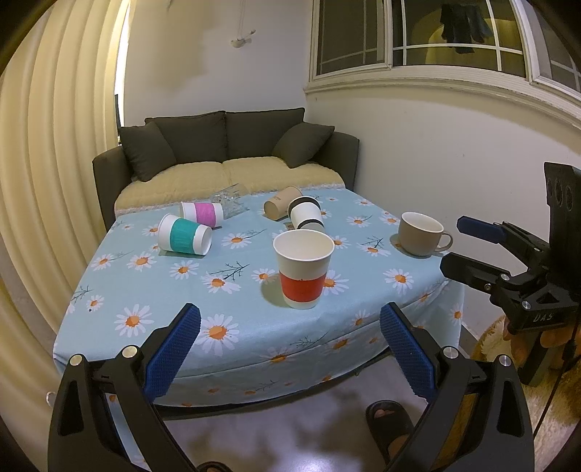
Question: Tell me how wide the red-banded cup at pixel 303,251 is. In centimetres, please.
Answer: About 6.1 cm.

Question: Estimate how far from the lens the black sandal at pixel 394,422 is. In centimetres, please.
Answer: About 40.1 cm.

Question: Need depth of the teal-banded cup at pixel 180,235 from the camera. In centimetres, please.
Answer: About 36.6 cm.

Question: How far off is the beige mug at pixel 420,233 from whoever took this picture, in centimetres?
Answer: About 38.9 cm.

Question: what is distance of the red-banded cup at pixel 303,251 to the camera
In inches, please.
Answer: About 11.1 in.

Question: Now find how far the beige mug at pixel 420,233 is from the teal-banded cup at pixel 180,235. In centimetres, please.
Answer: About 45.2 cm.

